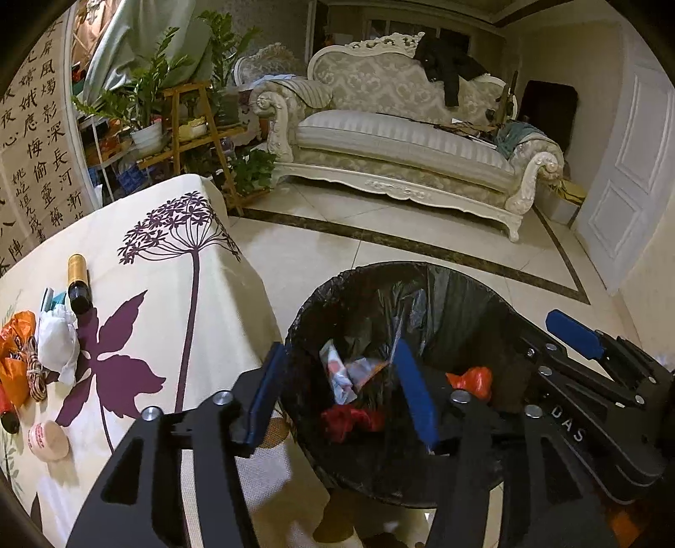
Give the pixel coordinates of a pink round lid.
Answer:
(48, 438)

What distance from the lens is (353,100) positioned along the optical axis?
60.48 inches

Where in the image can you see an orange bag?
[15,358]

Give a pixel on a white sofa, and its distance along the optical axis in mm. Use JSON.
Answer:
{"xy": [400, 139], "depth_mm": 1160}

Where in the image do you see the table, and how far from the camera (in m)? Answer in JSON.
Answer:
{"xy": [169, 269], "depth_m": 0.173}

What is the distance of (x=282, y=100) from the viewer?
3.738ft

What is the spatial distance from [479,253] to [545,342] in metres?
1.324

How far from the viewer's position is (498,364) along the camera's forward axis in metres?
0.264

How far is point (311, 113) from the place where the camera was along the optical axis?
1308 millimetres

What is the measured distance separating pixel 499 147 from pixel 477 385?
59.30 inches

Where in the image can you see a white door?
(633,168)

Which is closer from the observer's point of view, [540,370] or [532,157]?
[540,370]

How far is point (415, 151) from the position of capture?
46.25 inches

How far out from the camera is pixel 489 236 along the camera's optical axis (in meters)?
1.367

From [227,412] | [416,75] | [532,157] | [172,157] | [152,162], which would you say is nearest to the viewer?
[227,412]

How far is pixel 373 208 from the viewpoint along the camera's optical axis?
1.439 metres

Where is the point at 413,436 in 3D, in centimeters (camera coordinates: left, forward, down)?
(-7.2, 21.8, 15.2)

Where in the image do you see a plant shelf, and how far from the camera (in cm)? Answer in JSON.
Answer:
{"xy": [191, 144], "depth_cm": 87.1}

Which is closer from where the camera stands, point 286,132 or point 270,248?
point 270,248

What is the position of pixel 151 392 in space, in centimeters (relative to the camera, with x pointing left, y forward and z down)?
(10.7, 10.8, 6.2)

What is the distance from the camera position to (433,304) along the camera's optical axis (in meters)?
0.302

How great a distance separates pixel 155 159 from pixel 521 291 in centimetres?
179.4

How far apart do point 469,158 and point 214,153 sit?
4.254ft
